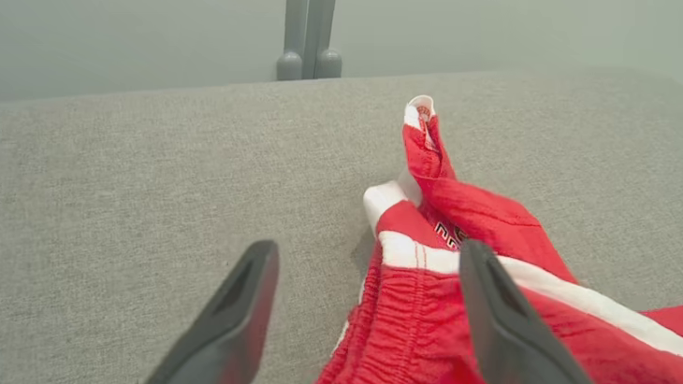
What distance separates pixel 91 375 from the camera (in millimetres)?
204

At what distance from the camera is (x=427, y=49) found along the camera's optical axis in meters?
0.788

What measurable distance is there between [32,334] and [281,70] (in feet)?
1.868

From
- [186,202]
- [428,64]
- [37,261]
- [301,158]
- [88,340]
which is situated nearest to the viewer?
[88,340]

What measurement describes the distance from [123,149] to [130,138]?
1.3cm

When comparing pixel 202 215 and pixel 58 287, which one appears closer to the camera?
pixel 58 287

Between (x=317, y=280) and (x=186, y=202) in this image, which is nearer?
(x=317, y=280)

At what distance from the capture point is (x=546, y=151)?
1.279ft

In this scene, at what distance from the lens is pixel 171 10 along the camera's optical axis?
609mm

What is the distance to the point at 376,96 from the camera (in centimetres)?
42.8

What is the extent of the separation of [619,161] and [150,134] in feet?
1.288

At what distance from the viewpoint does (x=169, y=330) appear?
0.225m

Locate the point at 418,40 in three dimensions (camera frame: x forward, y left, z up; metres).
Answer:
(0.771, -0.129, 0.250)

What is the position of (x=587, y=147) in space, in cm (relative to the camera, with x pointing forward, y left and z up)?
(40.9, -22.1, 4.1)

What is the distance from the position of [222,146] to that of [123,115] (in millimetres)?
88

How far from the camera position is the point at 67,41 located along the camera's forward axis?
0.587 meters

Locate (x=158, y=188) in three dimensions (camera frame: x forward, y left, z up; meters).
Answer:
(0.294, 0.116, 0.002)

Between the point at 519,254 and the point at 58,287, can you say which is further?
the point at 519,254

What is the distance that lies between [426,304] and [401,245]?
29 mm

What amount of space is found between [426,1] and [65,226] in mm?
633

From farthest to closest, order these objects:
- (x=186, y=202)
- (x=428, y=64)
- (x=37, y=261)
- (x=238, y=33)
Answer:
(x=428, y=64), (x=238, y=33), (x=186, y=202), (x=37, y=261)

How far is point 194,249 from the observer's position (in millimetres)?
262

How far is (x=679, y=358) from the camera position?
210 mm
